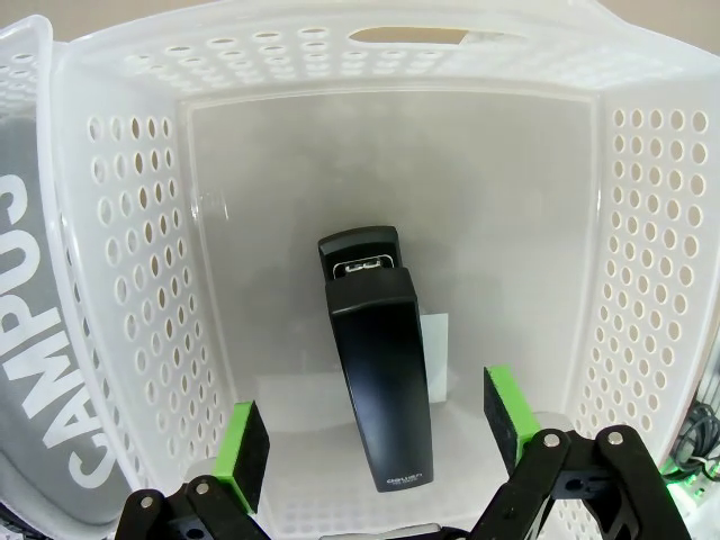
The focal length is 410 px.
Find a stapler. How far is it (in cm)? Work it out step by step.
Pixel: (377, 377)
Edge pixels: (341, 365), (424, 351)
Size in the image = sqrt((424 - 341)^2 + (365 - 351)^2) = 84 px
Actual size: about 2.9 cm
Depth = focal length * actual size / size in the image = 410 * 2.9 / 84 = 14.2 cm
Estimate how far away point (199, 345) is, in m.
0.168
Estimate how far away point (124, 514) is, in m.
0.078
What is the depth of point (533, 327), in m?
0.200
